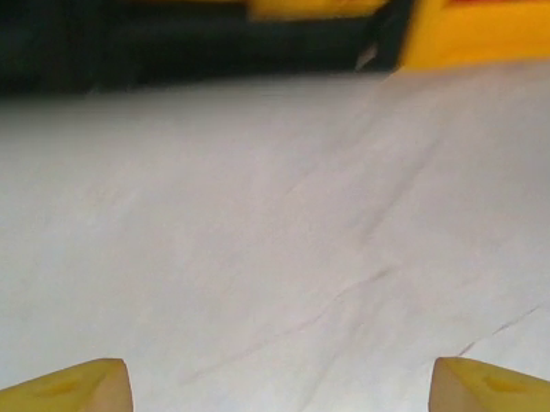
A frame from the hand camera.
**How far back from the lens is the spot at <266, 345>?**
23.5 cm

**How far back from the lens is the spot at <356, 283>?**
24.4 cm

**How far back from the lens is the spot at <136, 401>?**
22.3 cm

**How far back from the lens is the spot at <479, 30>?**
21.5 cm

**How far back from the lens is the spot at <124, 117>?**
22.5 cm

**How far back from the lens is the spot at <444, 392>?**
8.7 cm

